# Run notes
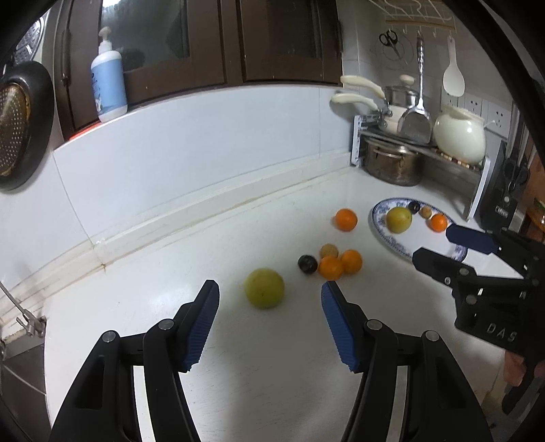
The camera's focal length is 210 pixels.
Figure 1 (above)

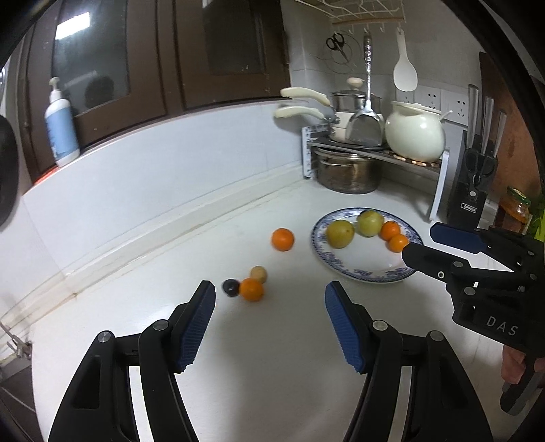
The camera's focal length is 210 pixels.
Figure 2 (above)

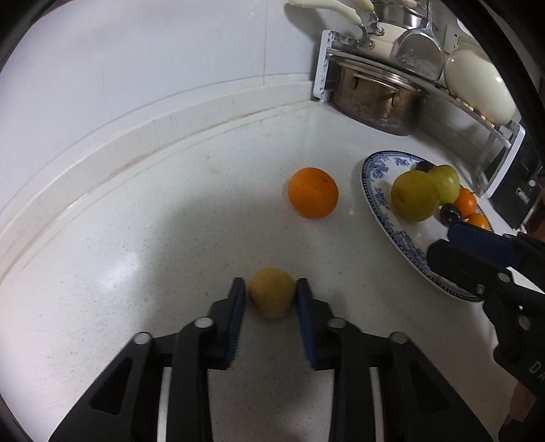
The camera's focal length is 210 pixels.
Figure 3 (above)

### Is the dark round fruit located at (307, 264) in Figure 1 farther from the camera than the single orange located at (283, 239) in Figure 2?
No

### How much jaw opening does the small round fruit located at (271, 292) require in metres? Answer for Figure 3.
0.024

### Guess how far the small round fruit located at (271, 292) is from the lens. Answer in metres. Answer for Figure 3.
0.102

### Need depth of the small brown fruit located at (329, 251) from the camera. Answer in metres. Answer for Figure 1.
0.288

